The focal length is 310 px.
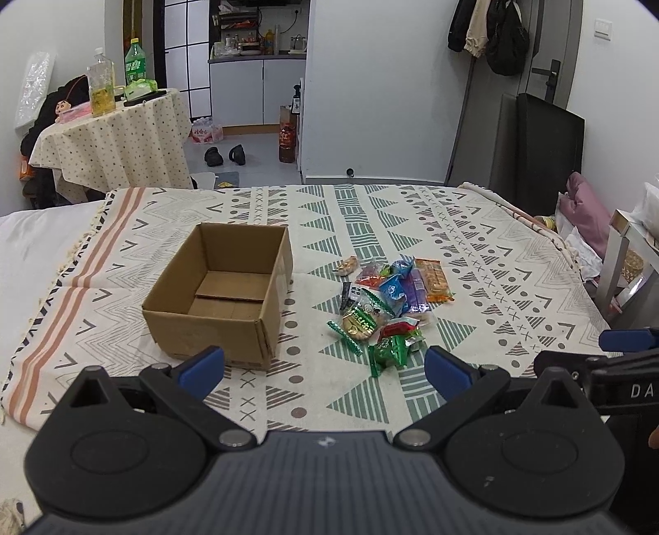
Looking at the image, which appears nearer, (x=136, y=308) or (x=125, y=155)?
(x=136, y=308)

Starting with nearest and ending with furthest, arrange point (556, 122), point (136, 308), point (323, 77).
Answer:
point (136, 308) < point (556, 122) < point (323, 77)

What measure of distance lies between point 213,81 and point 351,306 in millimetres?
2715

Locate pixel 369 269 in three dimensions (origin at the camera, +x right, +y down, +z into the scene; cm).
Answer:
(7.6, -0.9, 52.2)

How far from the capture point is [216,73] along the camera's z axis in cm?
216.6

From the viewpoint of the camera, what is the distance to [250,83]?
2.281m

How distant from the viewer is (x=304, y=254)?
1.884 ft

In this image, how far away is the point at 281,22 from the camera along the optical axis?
2252mm

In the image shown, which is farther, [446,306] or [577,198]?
[577,198]

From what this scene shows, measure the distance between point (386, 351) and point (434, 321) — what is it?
0.422 ft

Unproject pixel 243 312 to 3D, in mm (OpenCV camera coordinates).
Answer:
(-122, 57, 445)

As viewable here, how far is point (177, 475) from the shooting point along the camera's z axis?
0.044 m

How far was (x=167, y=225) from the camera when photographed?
645 mm

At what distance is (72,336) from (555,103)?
1659mm

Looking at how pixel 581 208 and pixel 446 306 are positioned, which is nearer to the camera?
pixel 446 306

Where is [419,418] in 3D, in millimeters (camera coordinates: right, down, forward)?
(115, 177, 335)

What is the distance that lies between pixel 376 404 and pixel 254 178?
177.5 centimetres

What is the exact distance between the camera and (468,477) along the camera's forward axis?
44mm

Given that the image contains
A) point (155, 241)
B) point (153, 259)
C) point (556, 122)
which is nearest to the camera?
point (153, 259)

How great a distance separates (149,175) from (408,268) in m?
0.859

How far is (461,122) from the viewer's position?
5.129 feet

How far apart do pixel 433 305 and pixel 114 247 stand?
2.200 ft

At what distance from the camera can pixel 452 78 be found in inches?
54.76
